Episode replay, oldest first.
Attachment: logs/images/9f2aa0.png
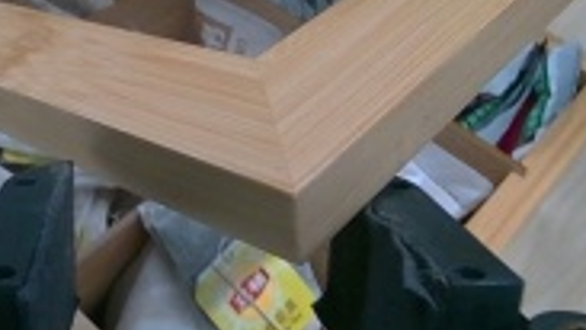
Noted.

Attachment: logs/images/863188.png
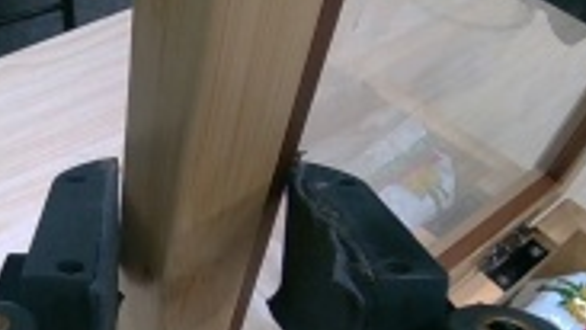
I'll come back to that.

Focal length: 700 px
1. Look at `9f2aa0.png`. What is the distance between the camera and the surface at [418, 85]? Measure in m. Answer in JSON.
{"value_m": 0.096}
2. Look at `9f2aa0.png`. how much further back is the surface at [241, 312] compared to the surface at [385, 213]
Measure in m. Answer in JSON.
{"value_m": 0.095}
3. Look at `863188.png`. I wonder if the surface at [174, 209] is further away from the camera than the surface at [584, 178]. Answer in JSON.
{"value": false}
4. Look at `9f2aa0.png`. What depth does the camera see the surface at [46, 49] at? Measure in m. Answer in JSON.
{"value_m": 0.128}
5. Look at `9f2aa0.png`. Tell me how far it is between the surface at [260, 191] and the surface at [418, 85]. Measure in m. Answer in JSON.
{"value_m": 0.027}
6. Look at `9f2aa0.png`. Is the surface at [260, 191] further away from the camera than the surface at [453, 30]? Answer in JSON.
{"value": false}
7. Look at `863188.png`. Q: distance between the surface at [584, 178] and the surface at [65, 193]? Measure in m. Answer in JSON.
{"value_m": 0.407}
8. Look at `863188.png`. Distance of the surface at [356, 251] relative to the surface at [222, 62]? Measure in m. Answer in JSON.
{"value_m": 0.027}
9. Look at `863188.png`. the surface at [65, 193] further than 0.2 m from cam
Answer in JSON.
{"value": false}
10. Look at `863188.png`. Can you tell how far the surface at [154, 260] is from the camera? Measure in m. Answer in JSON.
{"value_m": 0.097}
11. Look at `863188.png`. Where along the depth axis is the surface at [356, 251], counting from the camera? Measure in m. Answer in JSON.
{"value_m": 0.084}
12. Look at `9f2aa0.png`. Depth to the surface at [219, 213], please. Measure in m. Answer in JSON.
{"value_m": 0.091}
